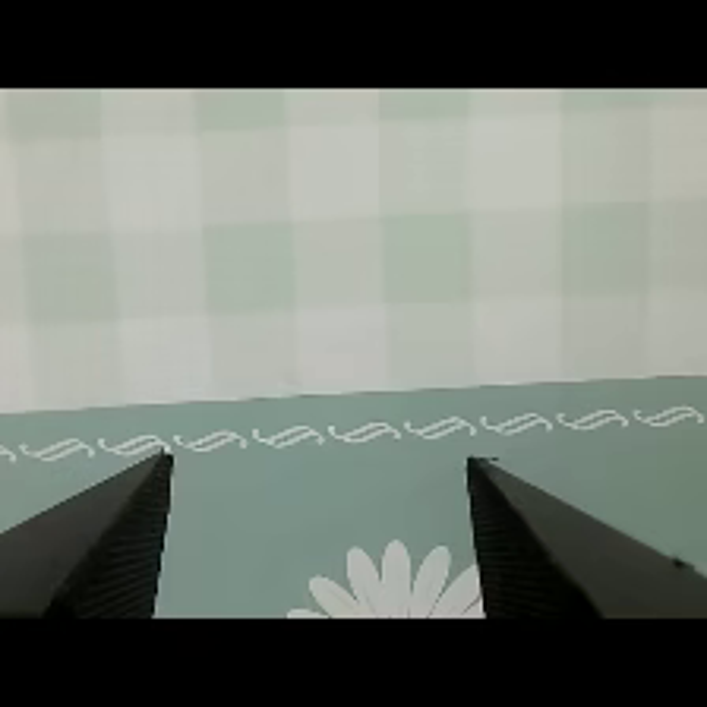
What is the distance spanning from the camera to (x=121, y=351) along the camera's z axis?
13.14 inches

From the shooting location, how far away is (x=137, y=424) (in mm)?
340

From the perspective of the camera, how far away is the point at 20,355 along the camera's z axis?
1.094 feet

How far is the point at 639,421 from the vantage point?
34.3 cm

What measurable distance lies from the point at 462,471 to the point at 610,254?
116 mm

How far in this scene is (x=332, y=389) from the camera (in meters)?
0.34

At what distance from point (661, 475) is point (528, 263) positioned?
117 mm

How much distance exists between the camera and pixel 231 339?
333 millimetres

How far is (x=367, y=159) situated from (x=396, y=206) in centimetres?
2.3

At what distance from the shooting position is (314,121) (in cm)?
31.8

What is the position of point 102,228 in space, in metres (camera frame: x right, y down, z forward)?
(-0.097, -0.059, 0.324)

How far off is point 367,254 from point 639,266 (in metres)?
0.12

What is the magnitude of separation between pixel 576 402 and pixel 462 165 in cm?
11.7

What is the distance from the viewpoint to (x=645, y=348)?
1.105 feet

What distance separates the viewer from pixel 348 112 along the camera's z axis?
31.7cm

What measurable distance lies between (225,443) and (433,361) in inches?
3.94

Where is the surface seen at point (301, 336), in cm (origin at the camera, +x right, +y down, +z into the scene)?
(-1.2, -1.3, 33.3)

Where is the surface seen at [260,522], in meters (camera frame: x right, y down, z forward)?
(-0.032, 0.072, 0.348)
